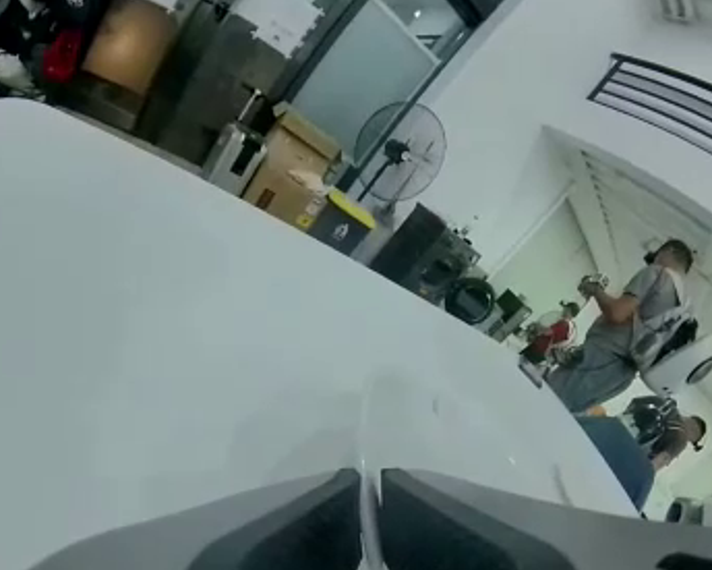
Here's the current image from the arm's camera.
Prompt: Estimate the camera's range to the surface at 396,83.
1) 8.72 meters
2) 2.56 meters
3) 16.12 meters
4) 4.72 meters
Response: 2)

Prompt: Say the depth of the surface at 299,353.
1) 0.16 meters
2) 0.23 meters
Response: 2)

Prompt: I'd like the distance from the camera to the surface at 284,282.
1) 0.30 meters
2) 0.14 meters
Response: 1)

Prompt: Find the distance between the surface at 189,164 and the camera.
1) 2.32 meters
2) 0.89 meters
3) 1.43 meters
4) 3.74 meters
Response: 1)

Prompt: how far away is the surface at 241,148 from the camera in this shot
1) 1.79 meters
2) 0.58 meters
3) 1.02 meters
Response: 1)

